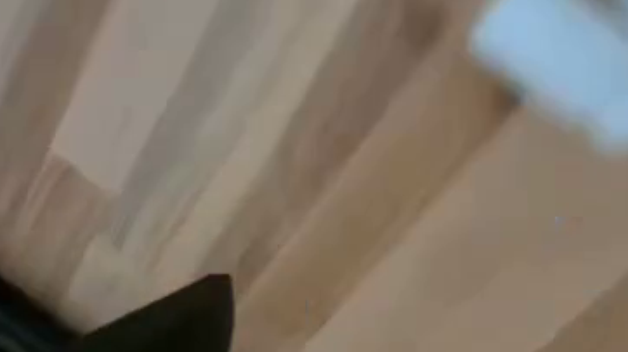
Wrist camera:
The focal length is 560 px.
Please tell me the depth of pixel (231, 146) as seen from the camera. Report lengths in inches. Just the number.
11.2

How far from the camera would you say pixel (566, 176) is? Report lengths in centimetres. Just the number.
23.3

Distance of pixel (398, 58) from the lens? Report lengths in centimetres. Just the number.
24.1

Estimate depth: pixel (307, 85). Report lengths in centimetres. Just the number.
26.0

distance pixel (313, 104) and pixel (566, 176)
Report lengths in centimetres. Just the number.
11.8

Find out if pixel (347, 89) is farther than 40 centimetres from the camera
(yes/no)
no

